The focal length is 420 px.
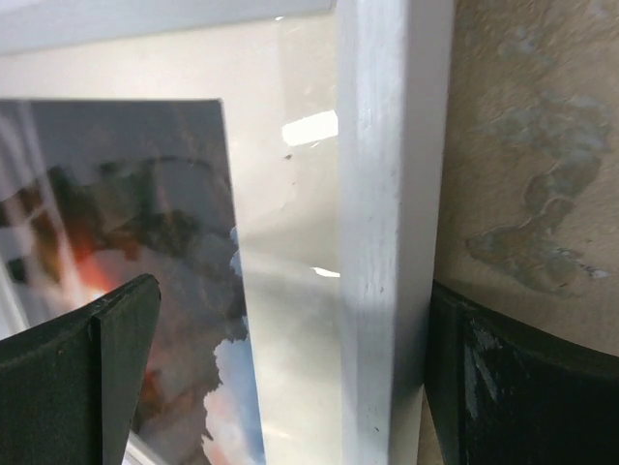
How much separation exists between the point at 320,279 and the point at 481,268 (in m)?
0.056

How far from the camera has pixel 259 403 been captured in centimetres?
21.2

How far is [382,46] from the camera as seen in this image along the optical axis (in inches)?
3.77

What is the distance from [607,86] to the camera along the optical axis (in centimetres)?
10.4

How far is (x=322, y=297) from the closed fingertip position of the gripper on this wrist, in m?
0.021

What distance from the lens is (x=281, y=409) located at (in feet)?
0.667

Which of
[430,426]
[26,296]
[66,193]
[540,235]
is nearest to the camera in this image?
[540,235]

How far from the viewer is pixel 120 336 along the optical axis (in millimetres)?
111

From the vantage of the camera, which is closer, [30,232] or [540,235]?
[540,235]

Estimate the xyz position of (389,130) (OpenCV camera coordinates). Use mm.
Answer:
(19, -24, 101)

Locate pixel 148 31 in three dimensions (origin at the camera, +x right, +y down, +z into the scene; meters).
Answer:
(-0.063, -0.079, 0.161)

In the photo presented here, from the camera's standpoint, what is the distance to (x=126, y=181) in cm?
20.8

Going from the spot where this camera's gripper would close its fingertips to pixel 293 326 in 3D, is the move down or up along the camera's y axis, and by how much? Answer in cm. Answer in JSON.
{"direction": "down", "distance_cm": 2.2}

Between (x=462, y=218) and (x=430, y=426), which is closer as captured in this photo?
(x=462, y=218)

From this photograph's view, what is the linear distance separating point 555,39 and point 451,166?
40 mm

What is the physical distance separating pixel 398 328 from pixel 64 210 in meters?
0.229

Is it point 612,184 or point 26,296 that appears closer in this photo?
point 612,184

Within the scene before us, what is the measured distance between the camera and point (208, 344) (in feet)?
0.720

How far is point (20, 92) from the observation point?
0.231 meters

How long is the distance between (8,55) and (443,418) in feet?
0.894

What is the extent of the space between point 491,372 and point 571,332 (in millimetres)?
56

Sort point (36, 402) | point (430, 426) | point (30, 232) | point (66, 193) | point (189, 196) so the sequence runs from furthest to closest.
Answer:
point (30, 232), point (66, 193), point (189, 196), point (430, 426), point (36, 402)

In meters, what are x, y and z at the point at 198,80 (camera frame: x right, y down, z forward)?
(-0.042, -0.057, 0.158)

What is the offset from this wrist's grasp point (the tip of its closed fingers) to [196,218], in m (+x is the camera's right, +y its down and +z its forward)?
(-0.041, -0.024, 0.038)

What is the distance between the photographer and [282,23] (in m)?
0.132

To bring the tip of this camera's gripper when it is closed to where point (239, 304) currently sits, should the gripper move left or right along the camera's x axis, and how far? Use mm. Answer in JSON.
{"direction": "left", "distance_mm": 23}

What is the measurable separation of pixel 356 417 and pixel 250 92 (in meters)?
0.116
